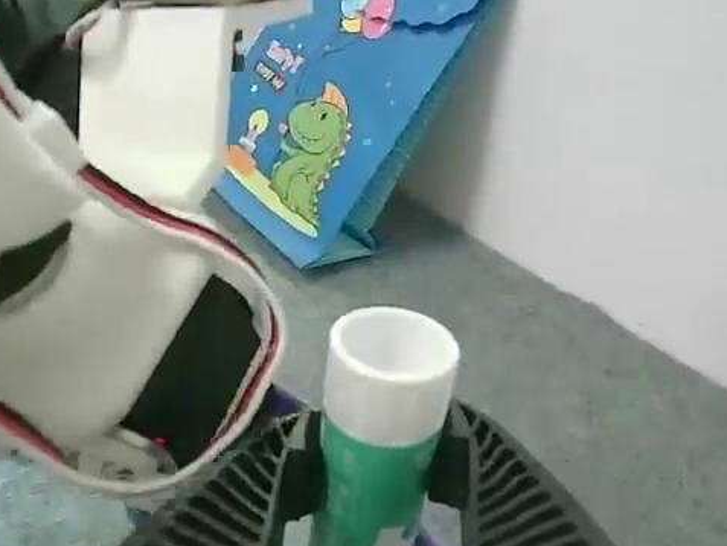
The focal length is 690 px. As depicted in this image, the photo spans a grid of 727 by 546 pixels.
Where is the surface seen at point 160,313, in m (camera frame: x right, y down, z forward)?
(-0.038, 0.008, 0.132)

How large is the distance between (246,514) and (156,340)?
47 mm

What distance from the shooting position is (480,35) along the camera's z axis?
0.496 m

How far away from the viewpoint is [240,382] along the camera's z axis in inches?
5.76

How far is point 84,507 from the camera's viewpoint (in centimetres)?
35.2

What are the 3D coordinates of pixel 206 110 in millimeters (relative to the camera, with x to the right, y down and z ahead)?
(-31, -33, 142)

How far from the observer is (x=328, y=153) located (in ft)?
1.737

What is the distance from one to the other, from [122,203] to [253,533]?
6.5 centimetres

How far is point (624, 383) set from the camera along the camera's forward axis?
449 mm

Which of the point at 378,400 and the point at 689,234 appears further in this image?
the point at 689,234

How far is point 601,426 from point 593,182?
0.174 m

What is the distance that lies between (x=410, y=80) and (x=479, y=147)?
0.288 feet

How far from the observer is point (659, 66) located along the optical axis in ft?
1.380

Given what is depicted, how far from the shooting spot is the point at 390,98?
0.507 meters

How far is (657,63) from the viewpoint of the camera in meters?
0.420

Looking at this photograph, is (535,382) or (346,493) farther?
(535,382)

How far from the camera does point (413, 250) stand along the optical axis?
561 mm

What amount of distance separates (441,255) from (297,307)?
0.134 metres

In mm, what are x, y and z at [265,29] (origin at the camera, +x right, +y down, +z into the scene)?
(-80, -202, 585)

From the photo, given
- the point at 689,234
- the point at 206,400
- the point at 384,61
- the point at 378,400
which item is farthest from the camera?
the point at 384,61

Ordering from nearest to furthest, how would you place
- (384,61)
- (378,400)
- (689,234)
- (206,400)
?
(378,400)
(206,400)
(689,234)
(384,61)
